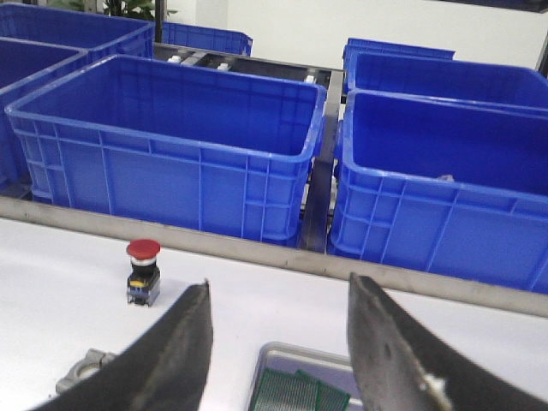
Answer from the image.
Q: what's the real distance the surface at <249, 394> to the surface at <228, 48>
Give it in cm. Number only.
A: 188.1
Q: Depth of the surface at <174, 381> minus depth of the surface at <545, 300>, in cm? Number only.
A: -48.5
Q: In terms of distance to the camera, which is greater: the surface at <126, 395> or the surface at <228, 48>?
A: surface at <228, 48>
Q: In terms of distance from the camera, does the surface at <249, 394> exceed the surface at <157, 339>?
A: yes
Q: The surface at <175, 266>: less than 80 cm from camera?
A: yes
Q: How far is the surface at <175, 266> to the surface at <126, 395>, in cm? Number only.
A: 54.0
